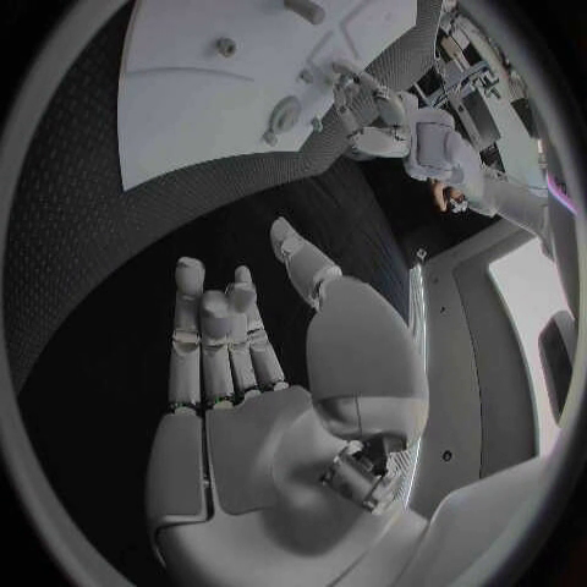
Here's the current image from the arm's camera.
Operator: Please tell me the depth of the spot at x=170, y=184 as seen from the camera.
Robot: 17.1 centimeters
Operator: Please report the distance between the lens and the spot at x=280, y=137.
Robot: 27.3 centimeters
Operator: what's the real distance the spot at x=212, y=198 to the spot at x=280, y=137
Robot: 16.8 centimeters
